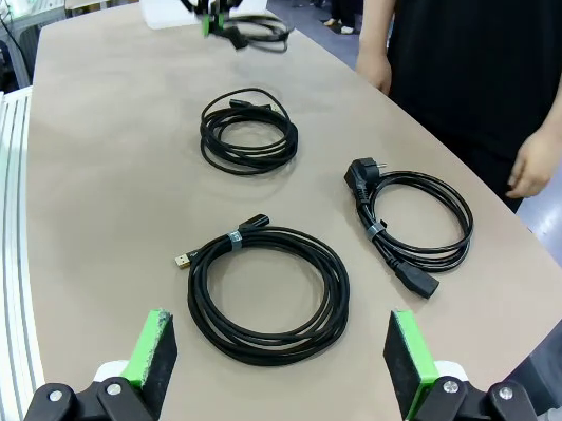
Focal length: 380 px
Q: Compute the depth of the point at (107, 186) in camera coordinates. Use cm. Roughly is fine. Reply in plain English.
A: The point at (107, 186) is at a depth of 44 cm.
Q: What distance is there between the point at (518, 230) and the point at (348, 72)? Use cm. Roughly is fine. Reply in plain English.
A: The point at (348, 72) lies at a distance from the point at (518, 230) of about 43 cm.
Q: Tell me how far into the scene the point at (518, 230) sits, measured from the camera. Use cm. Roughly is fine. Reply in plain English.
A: The distance between the lens and the point at (518, 230) is 45 cm.
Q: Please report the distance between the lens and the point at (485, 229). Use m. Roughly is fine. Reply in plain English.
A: From where the picture was taken, the point at (485, 229) is about 0.45 m away.
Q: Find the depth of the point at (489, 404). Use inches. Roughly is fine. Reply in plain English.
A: From where the picture was taken, the point at (489, 404) is about 3 in away.
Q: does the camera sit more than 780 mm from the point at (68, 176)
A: no
